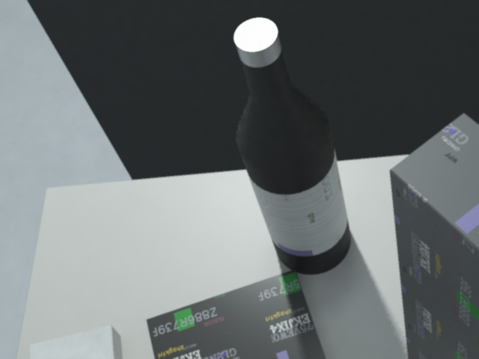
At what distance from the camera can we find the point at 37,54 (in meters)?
2.241

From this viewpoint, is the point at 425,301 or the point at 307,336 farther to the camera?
the point at 307,336

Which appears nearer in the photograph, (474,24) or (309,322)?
(309,322)

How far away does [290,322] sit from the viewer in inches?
29.93

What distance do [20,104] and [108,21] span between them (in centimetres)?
126.5

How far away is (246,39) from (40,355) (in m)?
0.388

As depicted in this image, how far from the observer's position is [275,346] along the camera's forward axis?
75.1 cm

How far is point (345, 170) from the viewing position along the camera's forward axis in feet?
2.783

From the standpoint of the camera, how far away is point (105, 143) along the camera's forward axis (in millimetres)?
2024

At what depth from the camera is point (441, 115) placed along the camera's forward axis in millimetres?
1098

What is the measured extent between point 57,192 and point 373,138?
46.1cm

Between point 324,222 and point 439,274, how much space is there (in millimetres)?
215

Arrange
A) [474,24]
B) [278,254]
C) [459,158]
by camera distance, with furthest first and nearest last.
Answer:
[474,24], [278,254], [459,158]

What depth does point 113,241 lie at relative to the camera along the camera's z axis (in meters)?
0.859

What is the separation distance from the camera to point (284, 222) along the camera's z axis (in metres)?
0.712

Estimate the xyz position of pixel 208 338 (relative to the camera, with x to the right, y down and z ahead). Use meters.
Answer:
(-0.029, 0.149, 0.769)

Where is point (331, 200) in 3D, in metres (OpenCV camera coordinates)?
(0.079, 0.018, 0.703)

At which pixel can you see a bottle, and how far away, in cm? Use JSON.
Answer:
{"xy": [290, 158], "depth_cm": 63.3}
